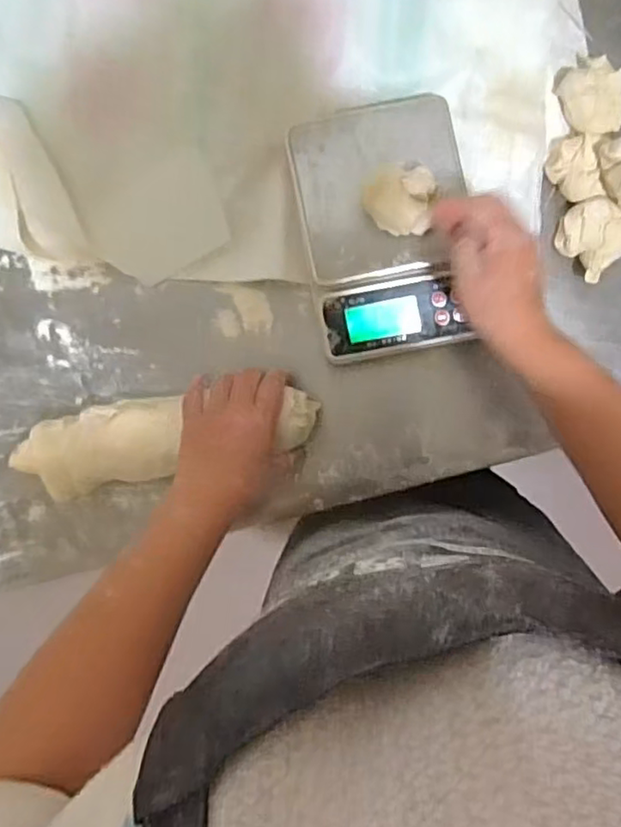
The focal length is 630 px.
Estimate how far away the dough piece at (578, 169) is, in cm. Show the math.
Opposite edges: (574, 134), (574, 204)
Physical size ~ 6.3 cm
Size in pixels = 204 - 134 = 70 px
Depth = focal length * physical size / size in pixels = 630 * 6.3 / 70 = 56.7 cm
